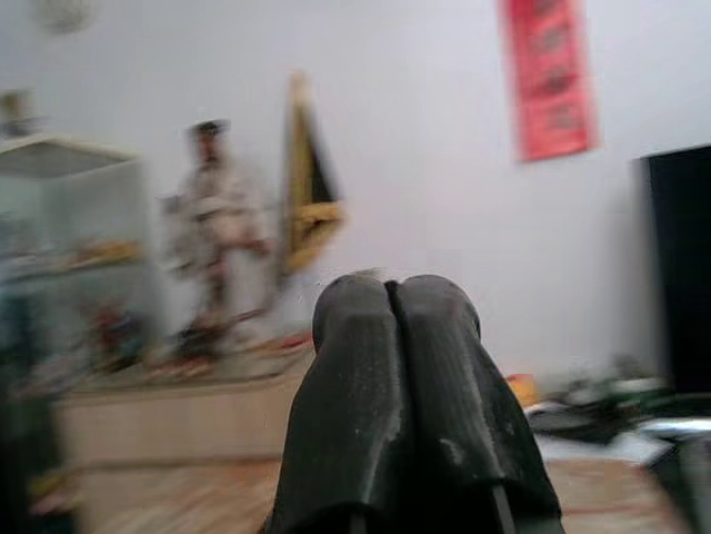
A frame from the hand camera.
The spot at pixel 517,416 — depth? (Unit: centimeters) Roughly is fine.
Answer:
Close to 7 centimeters.
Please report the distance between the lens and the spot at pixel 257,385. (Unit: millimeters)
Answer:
Roughly 856 millimeters from the viewpoint.
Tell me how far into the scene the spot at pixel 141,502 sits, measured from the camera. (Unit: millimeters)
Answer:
I'd say 774 millimeters.
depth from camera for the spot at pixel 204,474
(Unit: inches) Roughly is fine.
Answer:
32 inches from the camera.
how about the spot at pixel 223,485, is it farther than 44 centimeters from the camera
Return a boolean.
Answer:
true
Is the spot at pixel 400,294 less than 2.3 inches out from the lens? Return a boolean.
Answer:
false
